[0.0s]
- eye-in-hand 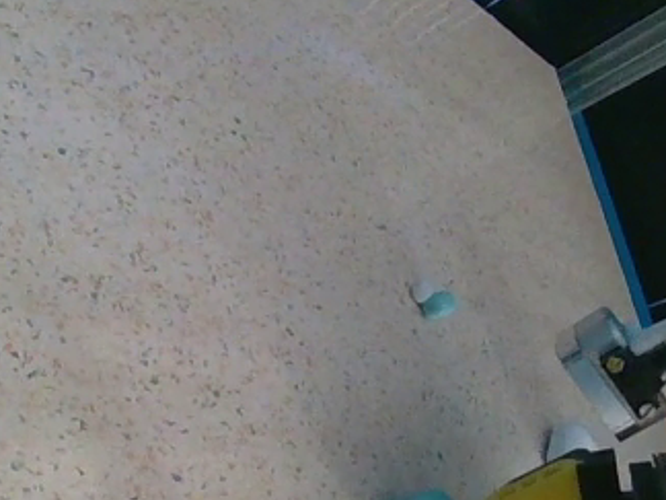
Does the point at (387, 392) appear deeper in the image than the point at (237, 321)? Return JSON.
{"answer": true}
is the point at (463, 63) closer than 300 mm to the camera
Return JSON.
{"answer": false}
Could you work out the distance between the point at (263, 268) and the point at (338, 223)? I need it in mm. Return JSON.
{"answer_mm": 75}
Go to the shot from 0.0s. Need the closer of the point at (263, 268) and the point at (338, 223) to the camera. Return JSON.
{"answer": "point at (263, 268)"}
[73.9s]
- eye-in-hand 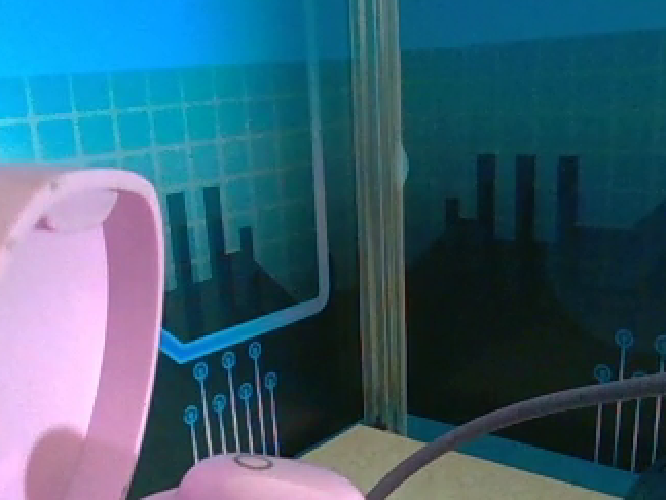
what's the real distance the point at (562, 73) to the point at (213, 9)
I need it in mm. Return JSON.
{"answer_mm": 325}
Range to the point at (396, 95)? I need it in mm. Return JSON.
{"answer_mm": 887}
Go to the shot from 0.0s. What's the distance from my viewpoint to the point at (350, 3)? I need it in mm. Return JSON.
{"answer_mm": 537}
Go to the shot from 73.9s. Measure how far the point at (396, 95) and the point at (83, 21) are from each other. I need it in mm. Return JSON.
{"answer_mm": 362}
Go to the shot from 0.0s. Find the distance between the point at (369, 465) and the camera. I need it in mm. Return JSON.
{"answer_mm": 352}
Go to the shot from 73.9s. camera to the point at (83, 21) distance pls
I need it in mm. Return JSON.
{"answer_mm": 637}
